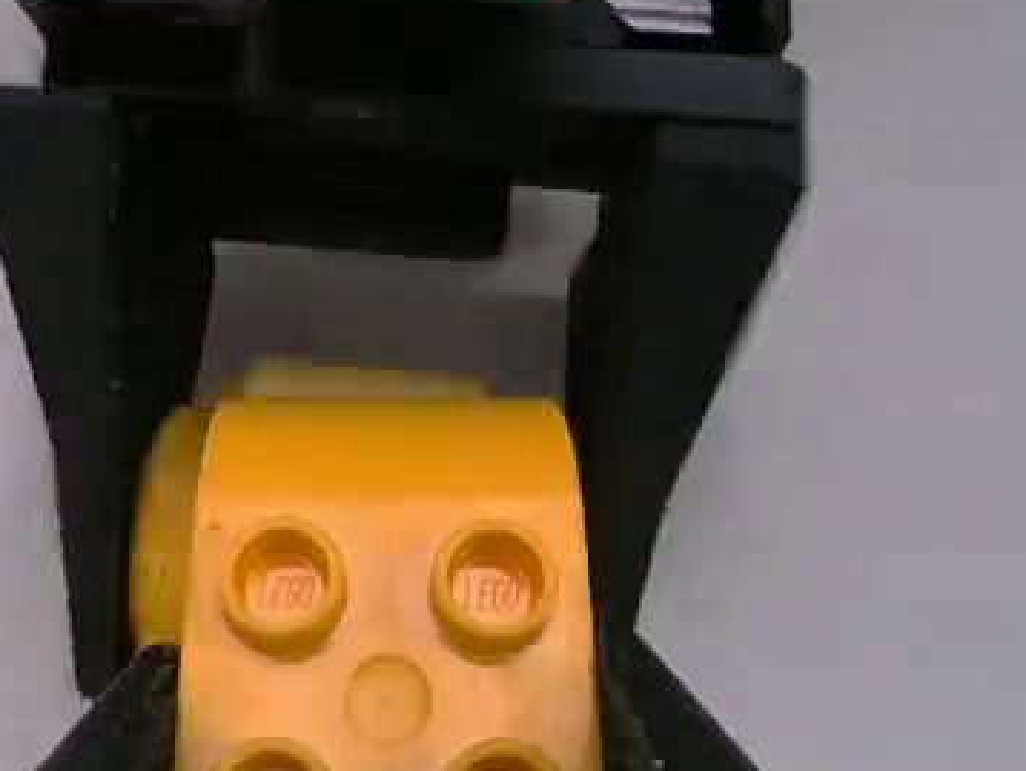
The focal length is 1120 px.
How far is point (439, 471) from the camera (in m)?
0.092
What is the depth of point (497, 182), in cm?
17.8
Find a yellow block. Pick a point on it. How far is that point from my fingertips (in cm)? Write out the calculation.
Where the fingertips would meet: pixel (388, 695), depth ≈ 9.5 cm
Yellow block: pixel (388, 758), depth ≈ 8.0 cm
Forward = object depth - fingertip depth = 8.0 - 9.5 = -1.5 cm
Right of the fingertips ≈ 0.0 cm
Down from the fingertips ≈ -0.1 cm
Straight-line distance = √(forward² + right² + down²) = √((-1.5)² + 0.0² + (-0.1)²) = 1.5 cm
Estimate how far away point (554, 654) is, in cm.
8.3
